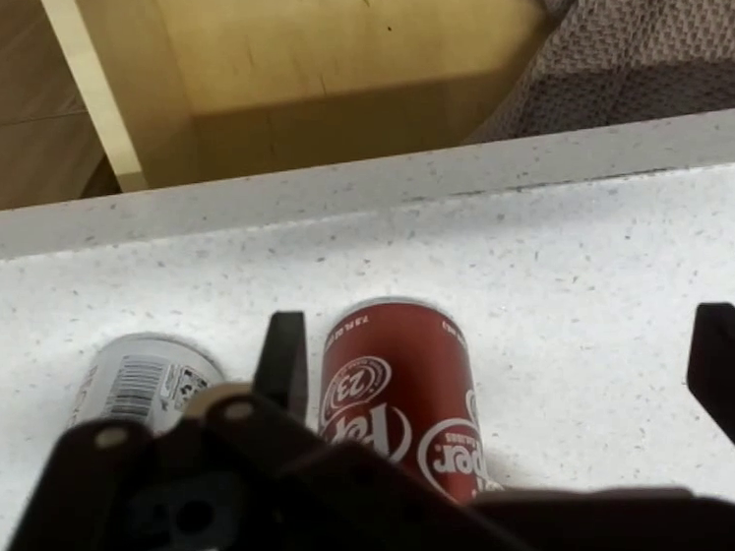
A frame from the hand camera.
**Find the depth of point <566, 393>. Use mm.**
301

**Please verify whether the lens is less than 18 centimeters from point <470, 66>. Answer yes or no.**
No.

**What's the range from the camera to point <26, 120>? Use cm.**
43.1

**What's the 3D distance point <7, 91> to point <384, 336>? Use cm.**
36.0

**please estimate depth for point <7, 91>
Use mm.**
475

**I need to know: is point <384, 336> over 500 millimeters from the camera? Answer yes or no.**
No.

